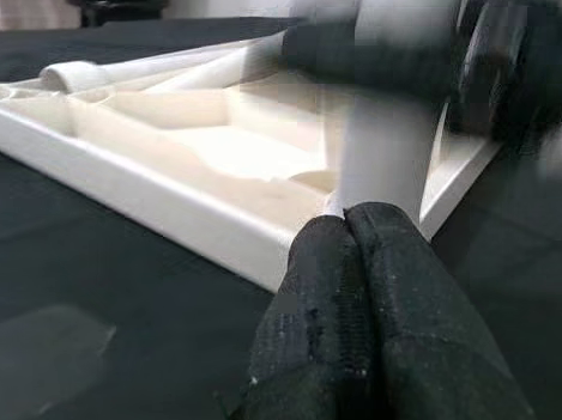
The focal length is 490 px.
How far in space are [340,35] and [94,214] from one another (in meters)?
0.206

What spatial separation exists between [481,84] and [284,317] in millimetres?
109

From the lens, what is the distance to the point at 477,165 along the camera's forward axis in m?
0.339

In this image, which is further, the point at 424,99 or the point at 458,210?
the point at 458,210

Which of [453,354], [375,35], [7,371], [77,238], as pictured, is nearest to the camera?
[453,354]

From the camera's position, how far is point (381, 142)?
0.157 m

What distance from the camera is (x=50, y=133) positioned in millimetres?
319

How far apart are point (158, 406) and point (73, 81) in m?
0.303

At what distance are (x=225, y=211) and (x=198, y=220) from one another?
0.022 metres

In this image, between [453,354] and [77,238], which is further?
[77,238]

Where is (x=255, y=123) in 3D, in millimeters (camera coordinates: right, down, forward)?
(-21, -75, 427)

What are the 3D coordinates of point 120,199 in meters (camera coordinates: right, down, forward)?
(-0.093, -0.007, 0.294)

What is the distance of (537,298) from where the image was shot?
0.868ft

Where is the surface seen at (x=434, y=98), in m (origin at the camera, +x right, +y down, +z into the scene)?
(0.047, -0.034, 0.146)

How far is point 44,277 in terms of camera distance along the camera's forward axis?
0.251 meters

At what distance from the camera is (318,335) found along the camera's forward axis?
0.063 m

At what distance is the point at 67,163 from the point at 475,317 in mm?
301

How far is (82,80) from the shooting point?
40.6cm

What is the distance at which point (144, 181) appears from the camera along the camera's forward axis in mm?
275

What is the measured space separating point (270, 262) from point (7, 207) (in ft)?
0.566

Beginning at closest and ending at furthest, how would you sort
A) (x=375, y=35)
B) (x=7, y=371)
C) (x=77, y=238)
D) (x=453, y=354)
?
1. (x=453, y=354)
2. (x=375, y=35)
3. (x=7, y=371)
4. (x=77, y=238)

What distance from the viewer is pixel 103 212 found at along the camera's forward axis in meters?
0.304

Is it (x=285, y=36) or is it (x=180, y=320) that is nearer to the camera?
(x=285, y=36)
